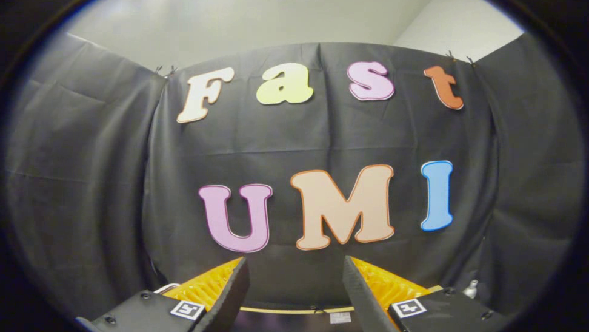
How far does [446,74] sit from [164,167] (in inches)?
57.43

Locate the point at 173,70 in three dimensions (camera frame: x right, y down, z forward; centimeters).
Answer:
(-70.1, -65.1, 86.9)

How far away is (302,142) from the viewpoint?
0.693 meters

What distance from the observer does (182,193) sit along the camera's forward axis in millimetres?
710

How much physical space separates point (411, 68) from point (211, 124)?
94.8 cm

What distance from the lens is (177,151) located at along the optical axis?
0.741 metres

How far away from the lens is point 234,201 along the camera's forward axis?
0.683 metres

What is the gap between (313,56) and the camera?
30.00 inches

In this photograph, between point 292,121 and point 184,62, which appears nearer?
point 292,121

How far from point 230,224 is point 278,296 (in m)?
0.380

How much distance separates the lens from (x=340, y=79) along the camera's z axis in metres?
0.724

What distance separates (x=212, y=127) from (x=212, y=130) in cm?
1.2

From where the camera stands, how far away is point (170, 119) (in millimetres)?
774

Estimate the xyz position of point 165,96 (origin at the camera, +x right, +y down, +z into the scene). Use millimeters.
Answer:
(-667, -428, 811)

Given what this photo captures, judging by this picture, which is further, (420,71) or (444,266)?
(420,71)

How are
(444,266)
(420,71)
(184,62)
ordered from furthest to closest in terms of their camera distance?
(184,62), (420,71), (444,266)

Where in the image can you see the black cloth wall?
[90, 184]

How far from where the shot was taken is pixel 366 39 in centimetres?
84.9
